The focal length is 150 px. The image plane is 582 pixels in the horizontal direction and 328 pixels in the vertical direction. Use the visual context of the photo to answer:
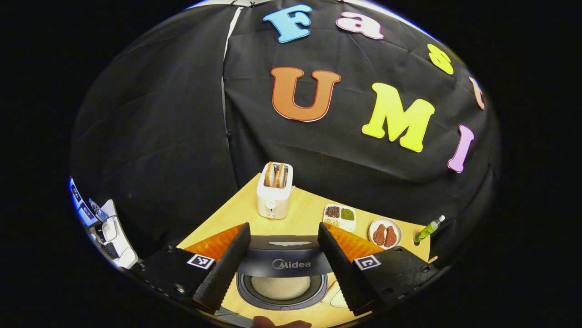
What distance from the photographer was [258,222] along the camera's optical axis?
47.5 cm

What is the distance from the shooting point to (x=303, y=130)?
643 millimetres

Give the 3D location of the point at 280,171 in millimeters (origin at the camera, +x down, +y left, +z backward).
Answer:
(18, 33, -497)

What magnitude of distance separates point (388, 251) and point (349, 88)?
61.6 centimetres

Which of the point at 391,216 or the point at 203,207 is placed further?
the point at 203,207

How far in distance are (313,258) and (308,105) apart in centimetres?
61.2

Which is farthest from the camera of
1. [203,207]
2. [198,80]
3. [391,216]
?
[203,207]

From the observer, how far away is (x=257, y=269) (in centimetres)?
10.8

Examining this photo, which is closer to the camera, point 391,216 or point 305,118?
point 305,118

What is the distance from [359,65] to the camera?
0.399 meters

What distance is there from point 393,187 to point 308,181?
47.0 centimetres

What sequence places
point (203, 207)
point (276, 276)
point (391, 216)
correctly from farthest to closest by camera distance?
point (203, 207) > point (391, 216) > point (276, 276)

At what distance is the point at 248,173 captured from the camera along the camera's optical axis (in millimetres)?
905

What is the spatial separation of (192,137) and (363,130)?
0.807 meters

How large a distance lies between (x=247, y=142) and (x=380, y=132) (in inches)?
26.60

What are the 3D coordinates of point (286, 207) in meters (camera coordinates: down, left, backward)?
(0.155, 0.014, -0.467)

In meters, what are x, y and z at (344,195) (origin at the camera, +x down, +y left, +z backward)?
(0.180, -0.293, -0.739)

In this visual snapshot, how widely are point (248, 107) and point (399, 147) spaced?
2.476 feet

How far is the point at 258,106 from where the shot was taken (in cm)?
63.5

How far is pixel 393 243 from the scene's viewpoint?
387mm

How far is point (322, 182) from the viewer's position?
0.743 metres

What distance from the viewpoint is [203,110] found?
1.892 feet

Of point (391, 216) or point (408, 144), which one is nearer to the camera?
point (408, 144)
